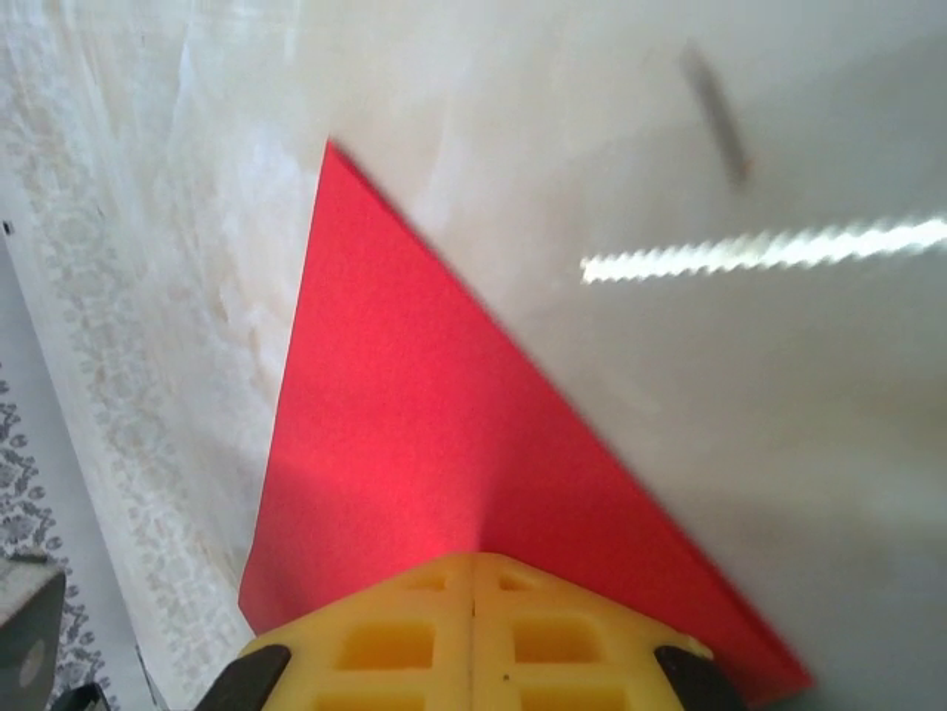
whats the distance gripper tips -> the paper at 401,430 2.7 cm
